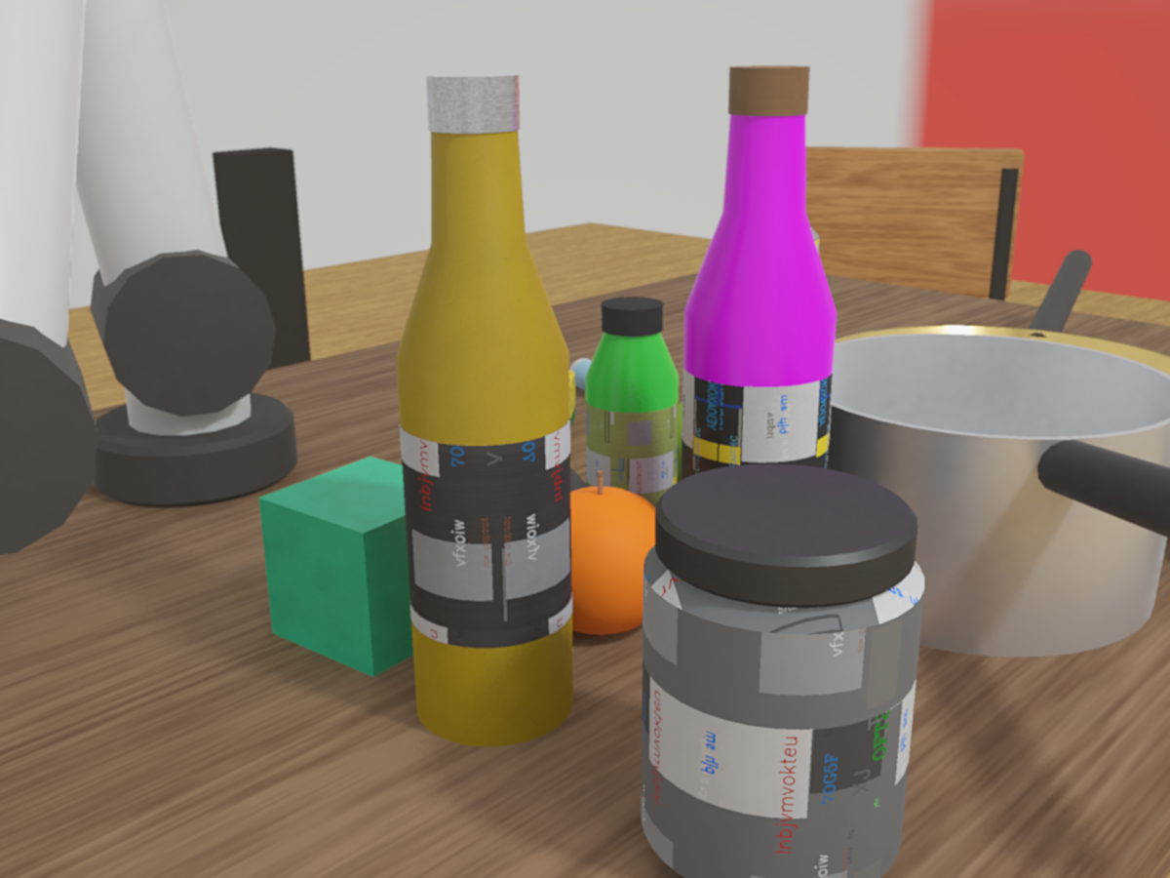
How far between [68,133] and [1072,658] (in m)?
0.472

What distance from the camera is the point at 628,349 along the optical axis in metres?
0.571

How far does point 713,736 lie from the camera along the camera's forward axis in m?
0.334

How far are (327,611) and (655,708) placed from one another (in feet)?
0.606

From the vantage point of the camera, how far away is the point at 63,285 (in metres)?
0.493

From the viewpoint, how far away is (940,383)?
624 mm

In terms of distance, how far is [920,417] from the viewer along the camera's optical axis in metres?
0.629

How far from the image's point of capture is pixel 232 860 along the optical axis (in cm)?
37.4

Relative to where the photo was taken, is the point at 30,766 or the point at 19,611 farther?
the point at 19,611

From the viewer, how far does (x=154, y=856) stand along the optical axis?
1.236ft

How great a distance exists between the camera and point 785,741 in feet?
1.073

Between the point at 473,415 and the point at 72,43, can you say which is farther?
the point at 72,43

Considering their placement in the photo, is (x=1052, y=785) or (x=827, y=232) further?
(x=827, y=232)

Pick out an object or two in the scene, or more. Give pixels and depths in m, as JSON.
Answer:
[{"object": "bottle", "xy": [485, 440], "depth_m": 0.395}, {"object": "jar", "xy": [778, 673], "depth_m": 0.321}]

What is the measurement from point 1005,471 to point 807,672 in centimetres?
18.5

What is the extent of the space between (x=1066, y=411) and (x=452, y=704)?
1.152 feet

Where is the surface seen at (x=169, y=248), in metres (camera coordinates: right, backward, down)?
(-0.218, -0.629, -0.100)

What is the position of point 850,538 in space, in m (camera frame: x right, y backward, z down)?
(0.072, -0.326, 0.027)
